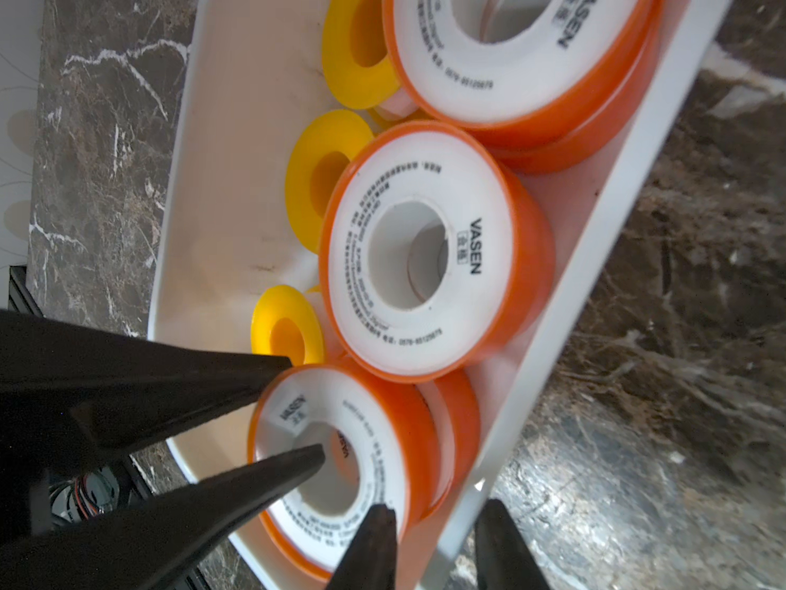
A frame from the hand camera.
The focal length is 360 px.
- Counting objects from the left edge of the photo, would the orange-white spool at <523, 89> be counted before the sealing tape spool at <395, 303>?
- No
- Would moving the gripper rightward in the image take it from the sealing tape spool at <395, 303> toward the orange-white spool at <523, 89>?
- Yes
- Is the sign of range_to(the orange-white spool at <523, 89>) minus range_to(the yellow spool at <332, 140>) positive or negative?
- Negative
